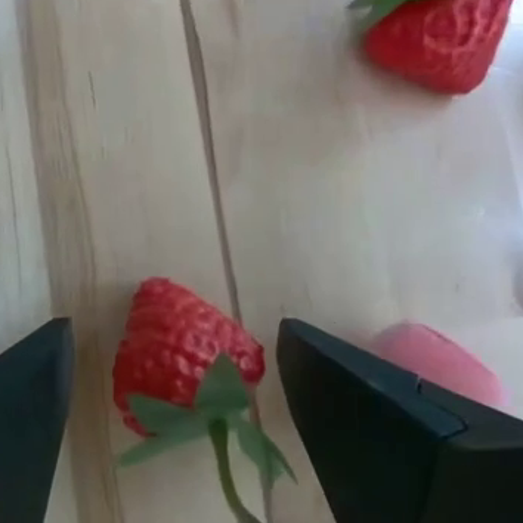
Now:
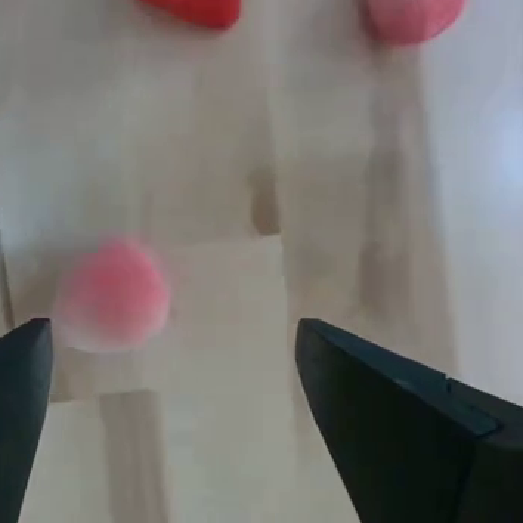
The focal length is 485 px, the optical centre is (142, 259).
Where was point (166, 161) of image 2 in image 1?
[415, 235]
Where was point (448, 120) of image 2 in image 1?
out of view
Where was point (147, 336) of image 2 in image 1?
hidden
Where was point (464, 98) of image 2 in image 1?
out of view
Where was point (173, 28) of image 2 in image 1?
[407, 96]
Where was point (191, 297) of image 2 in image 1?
hidden
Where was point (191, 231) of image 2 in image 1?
[450, 312]
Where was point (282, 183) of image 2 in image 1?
out of view
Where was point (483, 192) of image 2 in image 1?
out of view
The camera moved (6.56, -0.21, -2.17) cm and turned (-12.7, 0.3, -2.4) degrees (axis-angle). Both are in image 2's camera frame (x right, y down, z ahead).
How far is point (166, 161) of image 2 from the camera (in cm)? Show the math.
Same point in image 1: (415, 235)
Lens distortion: small
With the camera's turn undone = (415, 235) rotated by (12.7, -0.3, 2.4) degrees = (424, 136)
Shift in x = 424 − 166 = 258 px
Pixels from centre = 424 − 142 = 282 px
Depth = (focal length × move right − pixels from centre × move ahead) ÷ shift = (485 × 6.56 − 282 × (-2.17)) ÷ 258 = (3181.6 − (-611.94)) ÷ 258 = 3793.54 ÷ 258 = 14.7 cm
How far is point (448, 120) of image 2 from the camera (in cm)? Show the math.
Same point in image 1: out of view, so can't triangulate
Depth ≈ 15.5 cm
